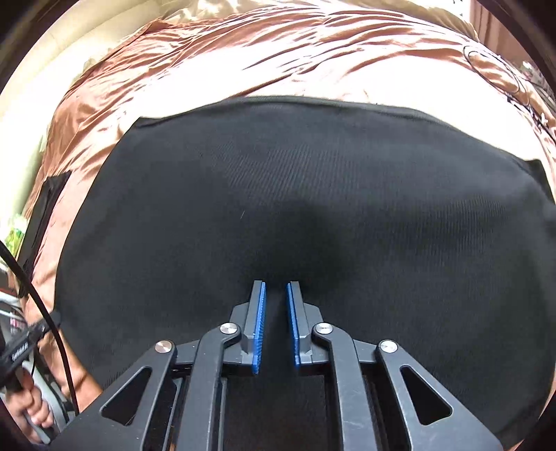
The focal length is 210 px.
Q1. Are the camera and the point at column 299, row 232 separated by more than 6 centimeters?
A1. yes

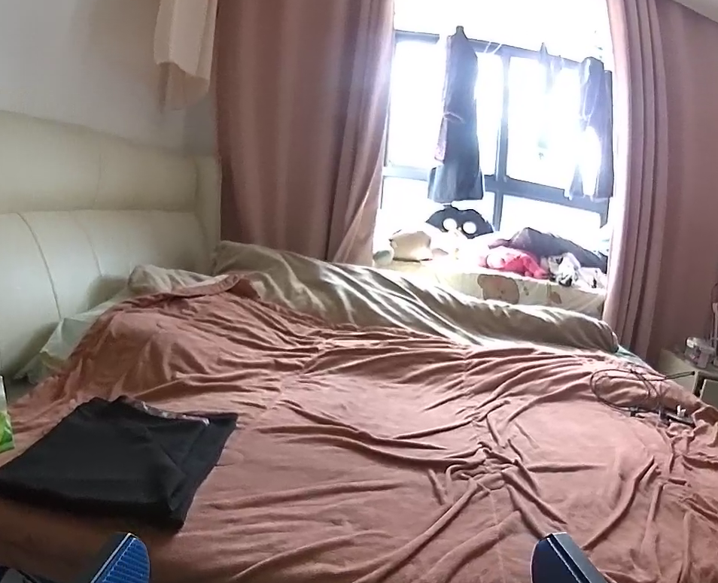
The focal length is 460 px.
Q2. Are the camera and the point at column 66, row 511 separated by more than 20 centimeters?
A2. yes

